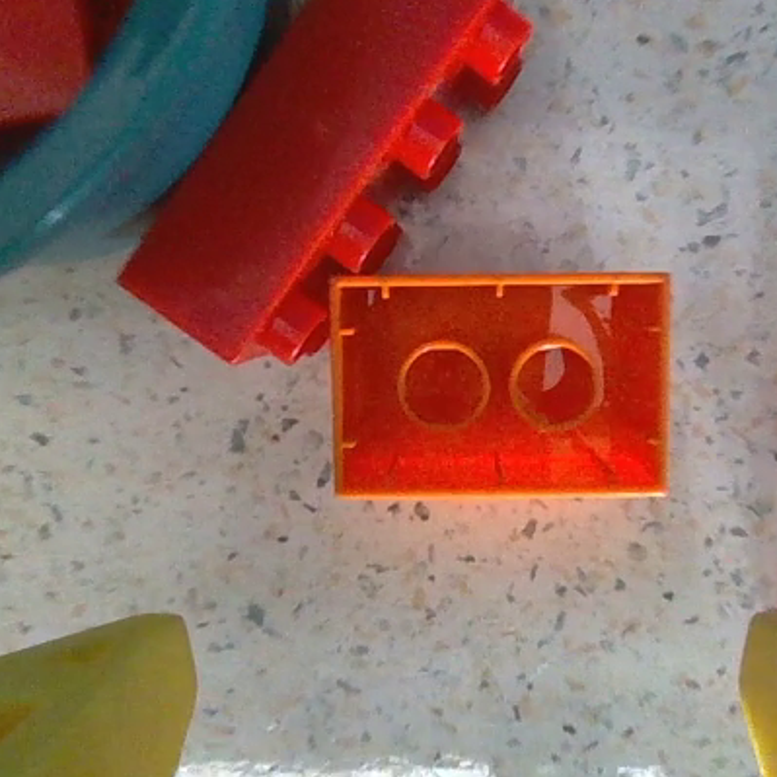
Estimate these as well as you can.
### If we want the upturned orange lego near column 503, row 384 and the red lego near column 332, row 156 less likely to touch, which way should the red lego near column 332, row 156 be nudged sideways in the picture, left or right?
left

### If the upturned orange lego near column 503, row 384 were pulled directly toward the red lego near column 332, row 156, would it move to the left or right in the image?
left

